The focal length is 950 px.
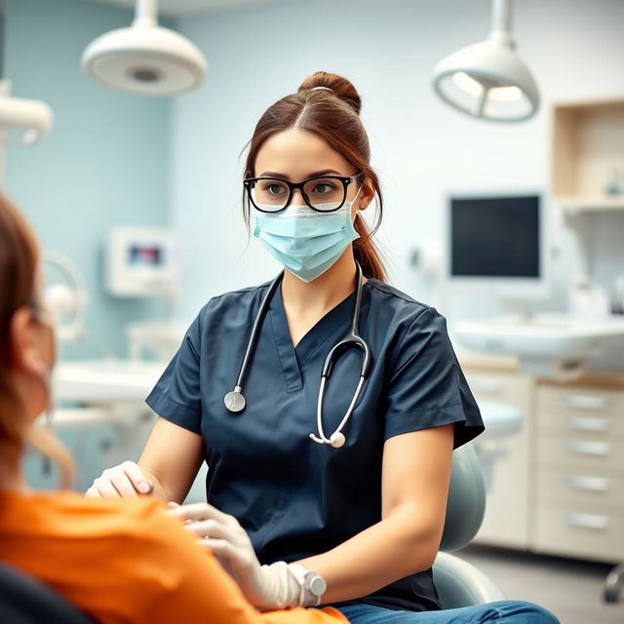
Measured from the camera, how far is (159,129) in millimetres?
4781

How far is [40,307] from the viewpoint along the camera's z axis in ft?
2.28

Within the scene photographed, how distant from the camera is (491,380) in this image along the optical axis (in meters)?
3.41

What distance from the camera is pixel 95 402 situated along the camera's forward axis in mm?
3502

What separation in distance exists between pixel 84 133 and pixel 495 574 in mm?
2677

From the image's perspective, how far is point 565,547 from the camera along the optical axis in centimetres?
330

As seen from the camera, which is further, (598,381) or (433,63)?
(433,63)

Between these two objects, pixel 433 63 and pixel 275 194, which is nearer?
pixel 275 194

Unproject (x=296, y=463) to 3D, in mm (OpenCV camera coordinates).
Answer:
(-21, 208, 1300)

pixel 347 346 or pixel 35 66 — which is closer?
pixel 347 346

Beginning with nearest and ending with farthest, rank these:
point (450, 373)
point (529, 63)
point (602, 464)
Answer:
point (450, 373) → point (602, 464) → point (529, 63)

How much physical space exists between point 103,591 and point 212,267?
160 inches

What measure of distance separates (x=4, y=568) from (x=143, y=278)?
3825mm

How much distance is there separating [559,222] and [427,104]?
79cm

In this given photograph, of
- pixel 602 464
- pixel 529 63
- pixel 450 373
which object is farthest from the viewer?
pixel 529 63

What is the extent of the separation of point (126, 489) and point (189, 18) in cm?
395

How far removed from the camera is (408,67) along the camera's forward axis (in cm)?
414

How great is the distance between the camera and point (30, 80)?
163 inches

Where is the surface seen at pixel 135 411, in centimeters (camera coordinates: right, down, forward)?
(-69, 39, 369)

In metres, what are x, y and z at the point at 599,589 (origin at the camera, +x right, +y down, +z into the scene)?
(0.95, 0.91, 3.12)

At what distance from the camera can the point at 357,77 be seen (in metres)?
4.29

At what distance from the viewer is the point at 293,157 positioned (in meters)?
1.37

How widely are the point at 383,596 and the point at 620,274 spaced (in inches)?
105
